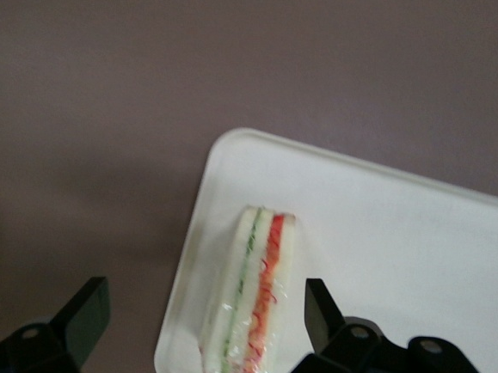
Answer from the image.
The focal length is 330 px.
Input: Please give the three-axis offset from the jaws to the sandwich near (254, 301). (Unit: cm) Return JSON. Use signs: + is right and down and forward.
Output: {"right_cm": 2.7, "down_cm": 5.0, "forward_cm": 6.9}
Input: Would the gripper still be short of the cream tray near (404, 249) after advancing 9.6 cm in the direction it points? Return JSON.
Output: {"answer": true}
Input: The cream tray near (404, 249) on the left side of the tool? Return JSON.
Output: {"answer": false}
